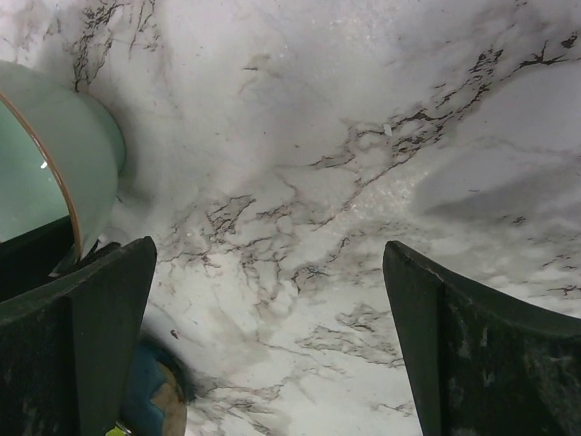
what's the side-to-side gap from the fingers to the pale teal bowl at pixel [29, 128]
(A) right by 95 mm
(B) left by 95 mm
(B)
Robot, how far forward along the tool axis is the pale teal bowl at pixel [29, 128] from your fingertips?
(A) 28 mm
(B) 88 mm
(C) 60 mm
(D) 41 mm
(D)
